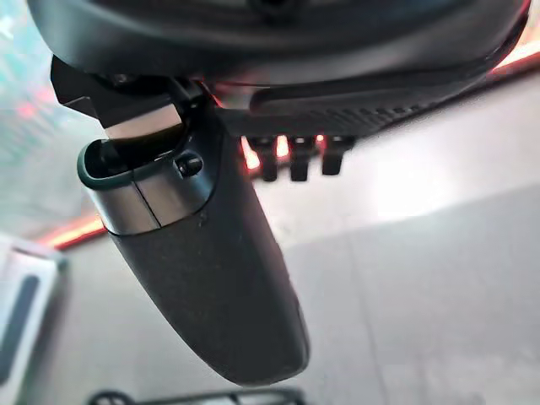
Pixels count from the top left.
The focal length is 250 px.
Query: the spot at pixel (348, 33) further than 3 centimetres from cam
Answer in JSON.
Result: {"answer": true}
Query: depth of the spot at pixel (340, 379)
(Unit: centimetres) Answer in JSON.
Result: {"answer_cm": 54.2}
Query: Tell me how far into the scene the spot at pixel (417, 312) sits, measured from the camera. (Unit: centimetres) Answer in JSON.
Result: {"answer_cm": 52.3}
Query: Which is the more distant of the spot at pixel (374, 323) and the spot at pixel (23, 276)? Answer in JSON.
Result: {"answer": "spot at pixel (23, 276)"}
